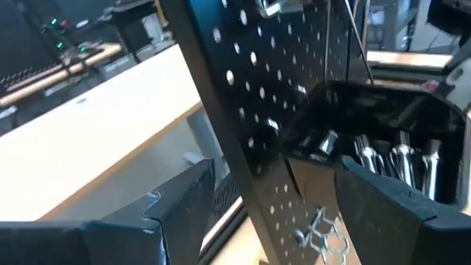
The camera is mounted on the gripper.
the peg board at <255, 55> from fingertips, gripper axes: Left: 1.0 centimeters, up: 4.0 centimeters, forward: 9.0 centimeters
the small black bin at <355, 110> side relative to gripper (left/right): Right
